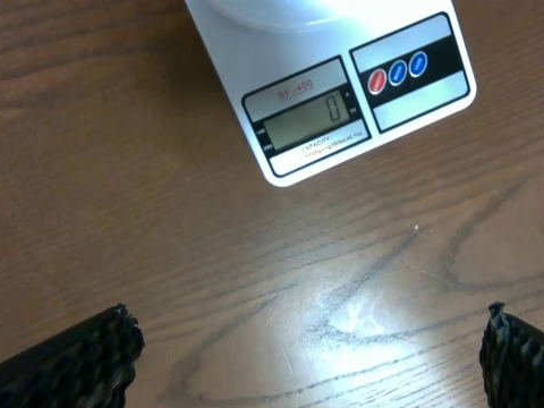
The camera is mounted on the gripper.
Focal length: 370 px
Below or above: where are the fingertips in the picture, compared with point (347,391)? Above.
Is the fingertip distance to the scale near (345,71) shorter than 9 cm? No.
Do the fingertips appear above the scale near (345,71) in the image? No.
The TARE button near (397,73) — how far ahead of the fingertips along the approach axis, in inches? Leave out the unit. 6.9
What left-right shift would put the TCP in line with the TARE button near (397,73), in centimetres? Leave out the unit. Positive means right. 5.3
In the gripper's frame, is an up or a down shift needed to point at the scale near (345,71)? up
